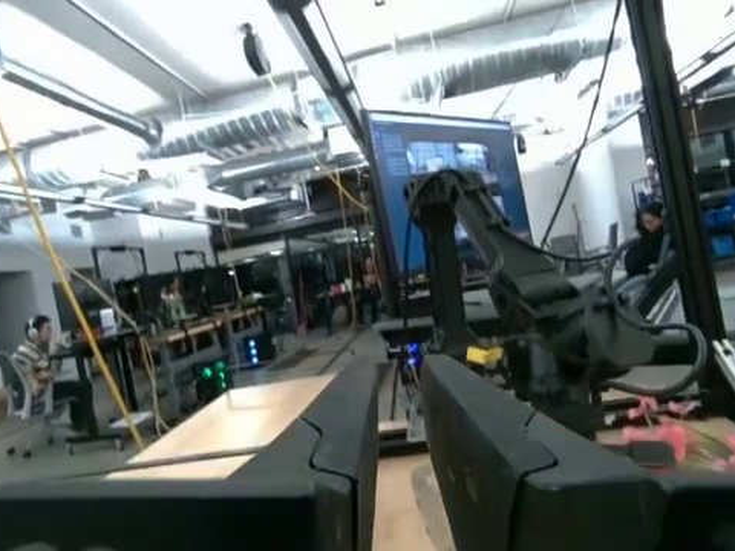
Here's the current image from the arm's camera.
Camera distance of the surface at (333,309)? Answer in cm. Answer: 571.3cm
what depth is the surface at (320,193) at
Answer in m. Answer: 5.742m
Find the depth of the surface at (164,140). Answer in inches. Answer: 178.3in
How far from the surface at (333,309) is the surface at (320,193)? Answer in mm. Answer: 1352mm
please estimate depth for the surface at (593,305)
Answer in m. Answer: 0.470m
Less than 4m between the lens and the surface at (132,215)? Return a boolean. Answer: false
